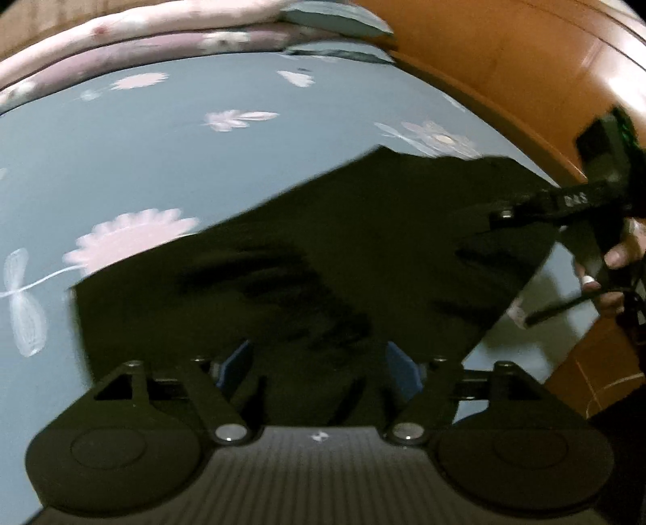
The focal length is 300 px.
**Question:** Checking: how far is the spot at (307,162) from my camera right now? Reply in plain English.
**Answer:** From the lens, the spot at (307,162) is about 38.0 centimeters away.

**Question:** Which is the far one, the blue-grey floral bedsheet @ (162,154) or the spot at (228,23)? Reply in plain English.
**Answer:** In this photo, of the blue-grey floral bedsheet @ (162,154) and the spot at (228,23), the more distant one is the spot at (228,23).

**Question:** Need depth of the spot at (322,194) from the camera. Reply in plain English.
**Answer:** From the lens, the spot at (322,194) is about 32.5 centimeters away.

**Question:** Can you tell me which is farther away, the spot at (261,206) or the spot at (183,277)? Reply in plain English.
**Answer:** Between the spot at (261,206) and the spot at (183,277), the one lying at greater depth is the spot at (261,206).

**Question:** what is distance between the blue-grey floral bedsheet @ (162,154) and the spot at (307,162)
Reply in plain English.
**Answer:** The segment joining the blue-grey floral bedsheet @ (162,154) and the spot at (307,162) has a length of 20.4 centimeters.

